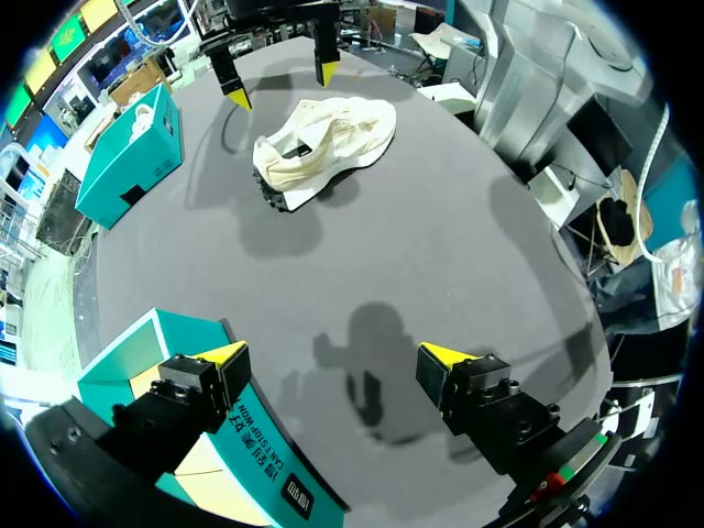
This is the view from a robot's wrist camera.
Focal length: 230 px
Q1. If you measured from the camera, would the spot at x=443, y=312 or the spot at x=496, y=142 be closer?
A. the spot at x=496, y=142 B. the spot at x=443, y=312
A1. B.

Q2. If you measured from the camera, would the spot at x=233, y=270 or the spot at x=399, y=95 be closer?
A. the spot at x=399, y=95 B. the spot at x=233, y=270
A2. B.

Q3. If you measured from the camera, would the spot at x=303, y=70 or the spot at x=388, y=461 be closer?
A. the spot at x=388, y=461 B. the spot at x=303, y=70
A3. A.

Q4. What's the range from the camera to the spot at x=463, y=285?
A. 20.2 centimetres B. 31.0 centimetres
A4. B.

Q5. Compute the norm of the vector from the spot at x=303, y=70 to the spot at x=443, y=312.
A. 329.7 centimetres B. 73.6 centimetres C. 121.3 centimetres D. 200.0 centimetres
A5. B.

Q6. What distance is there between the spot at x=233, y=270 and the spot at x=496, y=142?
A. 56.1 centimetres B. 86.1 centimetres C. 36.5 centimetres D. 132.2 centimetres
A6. B.

